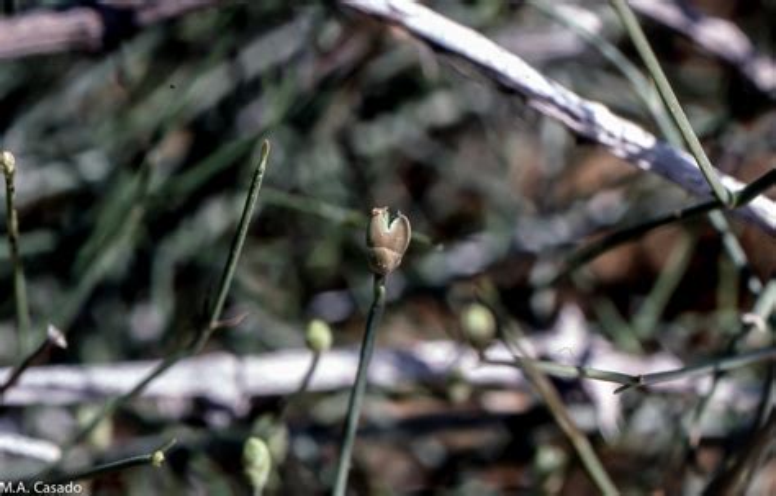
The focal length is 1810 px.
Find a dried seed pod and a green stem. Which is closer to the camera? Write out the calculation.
Dried seed pod: pixel (387, 239), depth ~ 19.2 cm
Green stem: pixel (213, 315), depth ~ 21.5 cm
Depths: 19.2 < 21.5
Closer: dried seed pod
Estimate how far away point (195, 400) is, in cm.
26.5
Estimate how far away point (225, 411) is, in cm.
26.4
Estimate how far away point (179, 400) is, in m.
0.265
